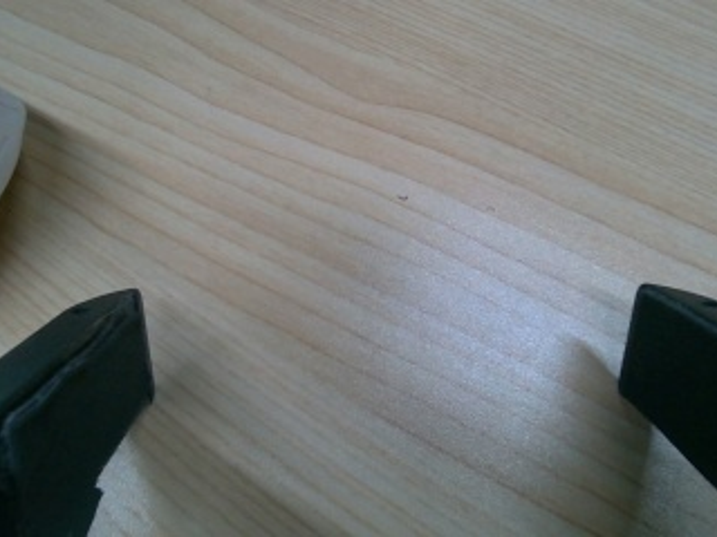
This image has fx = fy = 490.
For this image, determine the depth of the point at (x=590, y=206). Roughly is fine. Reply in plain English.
The range from the camera to the point at (x=590, y=206) is 12 cm.
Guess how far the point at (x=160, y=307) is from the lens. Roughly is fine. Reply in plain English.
The z-distance from the camera to the point at (x=160, y=307) is 10 cm.
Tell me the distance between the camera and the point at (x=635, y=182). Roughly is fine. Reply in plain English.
From the look of it, the point at (x=635, y=182) is 12 cm from the camera.
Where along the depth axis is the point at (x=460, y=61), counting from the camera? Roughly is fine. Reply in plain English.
The camera sees the point at (x=460, y=61) at a depth of 14 cm.
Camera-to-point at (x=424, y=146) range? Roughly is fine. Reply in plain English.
The depth of the point at (x=424, y=146) is 12 cm.
